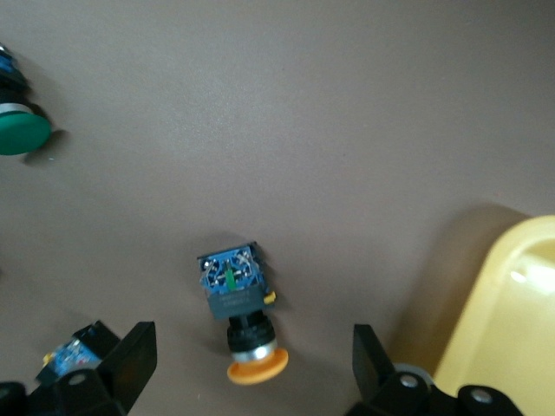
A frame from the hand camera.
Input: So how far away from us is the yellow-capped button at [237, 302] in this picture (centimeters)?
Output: Close to 19.7 cm.
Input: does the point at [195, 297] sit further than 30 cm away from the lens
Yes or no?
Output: no
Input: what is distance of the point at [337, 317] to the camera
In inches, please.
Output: 8.8 in or so.
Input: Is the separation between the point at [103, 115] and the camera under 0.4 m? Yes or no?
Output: yes
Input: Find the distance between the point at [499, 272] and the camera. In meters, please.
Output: Around 0.187 m.
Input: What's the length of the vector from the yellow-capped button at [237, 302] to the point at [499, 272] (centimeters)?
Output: The distance is about 15.0 cm.
